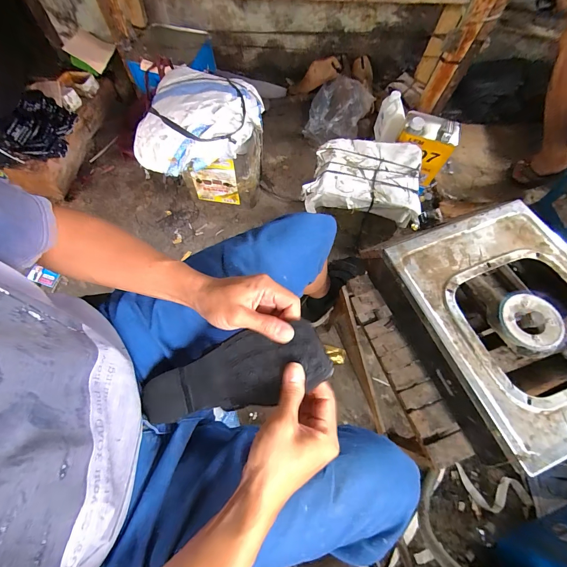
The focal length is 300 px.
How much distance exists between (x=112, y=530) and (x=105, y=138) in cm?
133.2

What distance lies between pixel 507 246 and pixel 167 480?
59.3 cm

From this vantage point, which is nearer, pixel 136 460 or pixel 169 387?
pixel 136 460

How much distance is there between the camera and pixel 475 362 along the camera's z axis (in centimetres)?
42.3

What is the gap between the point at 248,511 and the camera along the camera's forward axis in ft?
0.90

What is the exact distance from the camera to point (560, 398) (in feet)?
1.30

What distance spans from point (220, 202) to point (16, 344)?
0.88m

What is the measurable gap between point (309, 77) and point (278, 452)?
1378mm

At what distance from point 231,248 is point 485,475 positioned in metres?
0.85

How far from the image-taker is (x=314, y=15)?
1098 mm

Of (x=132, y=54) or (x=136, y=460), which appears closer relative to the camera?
(x=136, y=460)

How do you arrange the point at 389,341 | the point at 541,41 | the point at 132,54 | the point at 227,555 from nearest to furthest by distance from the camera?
the point at 227,555 → the point at 389,341 → the point at 132,54 → the point at 541,41

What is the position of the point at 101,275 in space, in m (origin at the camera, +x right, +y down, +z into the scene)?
(-0.220, -0.010, 0.361)

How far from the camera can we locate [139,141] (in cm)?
80.6

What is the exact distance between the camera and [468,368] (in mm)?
420

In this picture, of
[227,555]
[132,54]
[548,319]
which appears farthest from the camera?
[132,54]

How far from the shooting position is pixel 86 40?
99.4 centimetres

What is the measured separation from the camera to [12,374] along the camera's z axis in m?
0.23

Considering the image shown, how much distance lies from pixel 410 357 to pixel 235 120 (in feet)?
2.12

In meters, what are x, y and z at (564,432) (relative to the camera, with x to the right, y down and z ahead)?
(0.345, 0.182, 0.385)

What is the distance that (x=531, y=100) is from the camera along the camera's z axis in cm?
119.8

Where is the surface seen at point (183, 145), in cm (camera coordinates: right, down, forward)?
(-25.2, -34.5, 74.1)

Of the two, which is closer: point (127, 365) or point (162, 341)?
point (127, 365)
